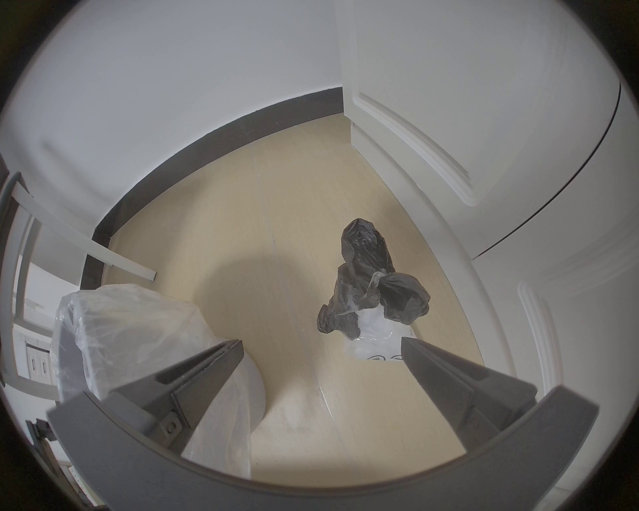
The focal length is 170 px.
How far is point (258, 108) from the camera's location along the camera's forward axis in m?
0.405

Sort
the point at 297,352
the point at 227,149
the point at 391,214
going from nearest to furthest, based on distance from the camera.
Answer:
the point at 297,352 < the point at 391,214 < the point at 227,149

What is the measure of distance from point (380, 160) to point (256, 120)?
1.353 feet

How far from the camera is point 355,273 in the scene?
129 millimetres

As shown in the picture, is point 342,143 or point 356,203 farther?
point 342,143

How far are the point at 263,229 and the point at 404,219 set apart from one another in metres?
0.282

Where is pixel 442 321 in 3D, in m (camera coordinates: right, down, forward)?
(0.199, 0.106, 0.230)

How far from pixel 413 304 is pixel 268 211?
0.337 m

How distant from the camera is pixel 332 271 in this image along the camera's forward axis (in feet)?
0.949

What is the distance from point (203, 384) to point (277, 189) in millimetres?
394

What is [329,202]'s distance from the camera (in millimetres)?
347

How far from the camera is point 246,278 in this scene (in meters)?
0.305

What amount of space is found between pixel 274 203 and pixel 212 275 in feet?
0.664

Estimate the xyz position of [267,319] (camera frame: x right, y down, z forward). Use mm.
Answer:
(-86, 107, 272)

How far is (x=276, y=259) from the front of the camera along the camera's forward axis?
31.2 cm

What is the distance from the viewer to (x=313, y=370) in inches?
9.15

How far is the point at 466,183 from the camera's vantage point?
0.143 m

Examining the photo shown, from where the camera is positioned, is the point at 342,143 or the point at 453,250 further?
the point at 342,143

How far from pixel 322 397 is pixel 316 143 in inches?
22.75

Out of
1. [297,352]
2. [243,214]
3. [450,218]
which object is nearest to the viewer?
[450,218]

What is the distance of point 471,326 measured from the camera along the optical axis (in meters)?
0.211

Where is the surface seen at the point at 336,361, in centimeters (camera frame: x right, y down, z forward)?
(2.6, 15.9, 23.4)

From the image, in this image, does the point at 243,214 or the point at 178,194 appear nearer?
the point at 243,214
